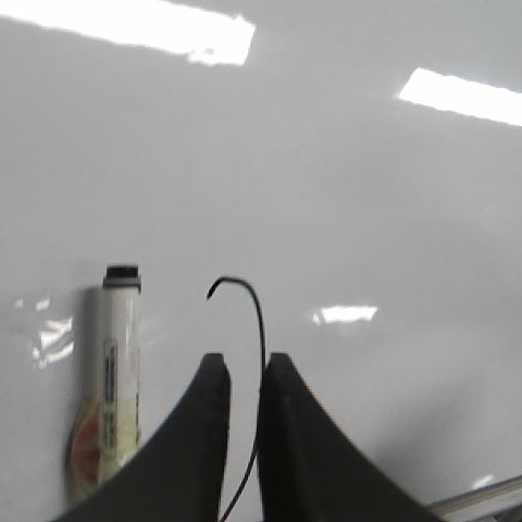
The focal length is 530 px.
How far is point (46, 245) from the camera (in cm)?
21.5
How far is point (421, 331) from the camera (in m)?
0.34
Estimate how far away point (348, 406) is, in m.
0.30
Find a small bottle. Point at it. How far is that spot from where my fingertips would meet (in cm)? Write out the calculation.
Where the fingertips would meet: at (246, 391), depth ≈ 11.6 cm
Small bottle: at (119, 432), depth ≈ 21.5 cm
Forward = object depth - fingertip depth = 21.5 - 11.6 = 9.9 cm
Right of the fingertips ≈ -5.1 cm
Down from the fingertips ≈ 4.4 cm
Total distance = √(forward² + right² + down²) = √(9.9² + (-5.1)² + 4.4²) = 12.0 cm
